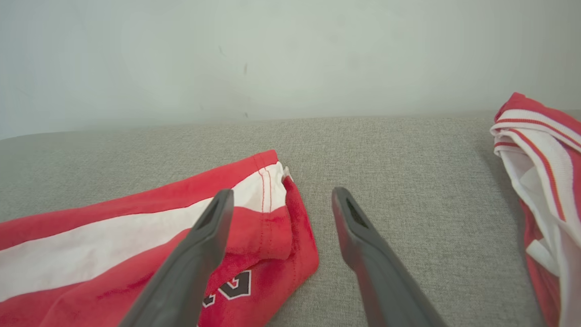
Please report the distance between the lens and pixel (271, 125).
310 millimeters
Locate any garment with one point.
(119, 256)
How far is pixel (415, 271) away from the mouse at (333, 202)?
Not in this picture
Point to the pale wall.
(270, 49)
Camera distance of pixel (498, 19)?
322 millimeters
